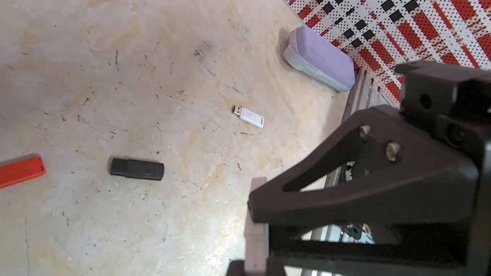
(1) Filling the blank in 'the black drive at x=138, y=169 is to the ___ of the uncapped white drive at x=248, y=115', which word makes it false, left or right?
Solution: right
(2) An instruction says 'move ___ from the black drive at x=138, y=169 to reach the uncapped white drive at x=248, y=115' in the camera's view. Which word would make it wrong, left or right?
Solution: left
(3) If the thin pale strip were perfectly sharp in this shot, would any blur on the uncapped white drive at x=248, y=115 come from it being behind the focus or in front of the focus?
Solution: behind the focus
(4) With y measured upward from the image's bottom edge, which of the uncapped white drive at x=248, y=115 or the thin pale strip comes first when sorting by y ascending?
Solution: the thin pale strip
